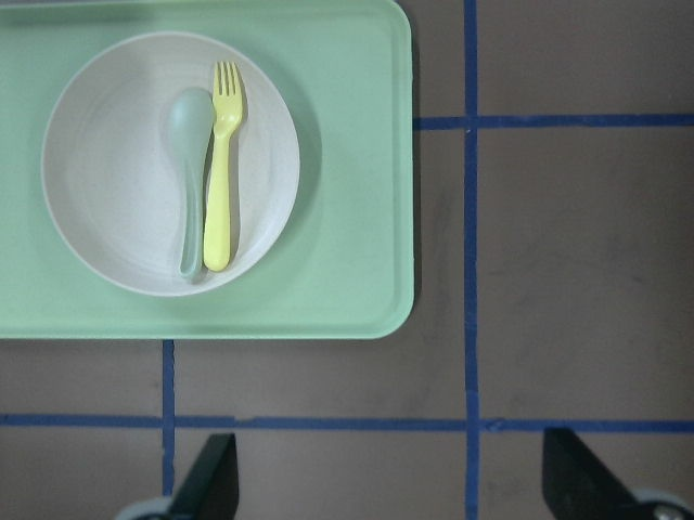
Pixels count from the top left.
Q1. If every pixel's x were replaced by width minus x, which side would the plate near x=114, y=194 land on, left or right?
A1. right

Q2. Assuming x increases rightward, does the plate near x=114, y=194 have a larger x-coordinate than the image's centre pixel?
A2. no

